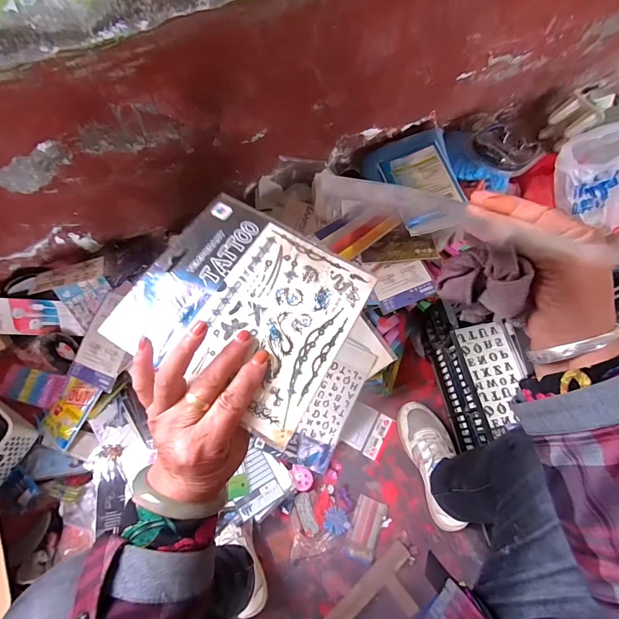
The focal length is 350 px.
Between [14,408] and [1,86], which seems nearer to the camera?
[1,86]

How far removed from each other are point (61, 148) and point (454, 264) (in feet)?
2.182

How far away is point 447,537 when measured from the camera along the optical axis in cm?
69.3

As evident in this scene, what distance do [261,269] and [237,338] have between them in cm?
7.0

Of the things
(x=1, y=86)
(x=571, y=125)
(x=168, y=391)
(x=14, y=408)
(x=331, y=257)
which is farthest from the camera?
(x=571, y=125)

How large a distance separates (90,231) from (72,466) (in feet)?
1.617

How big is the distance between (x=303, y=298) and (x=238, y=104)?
541 millimetres

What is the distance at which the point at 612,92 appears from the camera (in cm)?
115.9

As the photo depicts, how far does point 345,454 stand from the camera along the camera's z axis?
74.8 cm

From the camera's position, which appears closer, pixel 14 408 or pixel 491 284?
pixel 491 284

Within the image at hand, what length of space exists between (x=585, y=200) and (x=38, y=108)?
3.945ft

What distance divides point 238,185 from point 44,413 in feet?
2.188

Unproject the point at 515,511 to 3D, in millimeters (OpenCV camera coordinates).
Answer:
(215, 210, 366)

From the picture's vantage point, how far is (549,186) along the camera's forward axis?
965mm

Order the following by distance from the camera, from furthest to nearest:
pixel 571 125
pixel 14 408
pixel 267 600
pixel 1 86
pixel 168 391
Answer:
pixel 571 125, pixel 14 408, pixel 267 600, pixel 1 86, pixel 168 391

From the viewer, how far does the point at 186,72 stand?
580 mm

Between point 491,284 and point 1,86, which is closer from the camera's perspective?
point 491,284

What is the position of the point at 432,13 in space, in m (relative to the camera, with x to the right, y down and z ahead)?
(0.239, -0.576, 0.684)

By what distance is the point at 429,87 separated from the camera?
0.845 metres

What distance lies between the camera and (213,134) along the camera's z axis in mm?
694

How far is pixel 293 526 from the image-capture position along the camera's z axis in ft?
2.240

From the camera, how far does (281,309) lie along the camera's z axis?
28.8cm

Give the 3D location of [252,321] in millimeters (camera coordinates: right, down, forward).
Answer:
(-46, 9, 281)
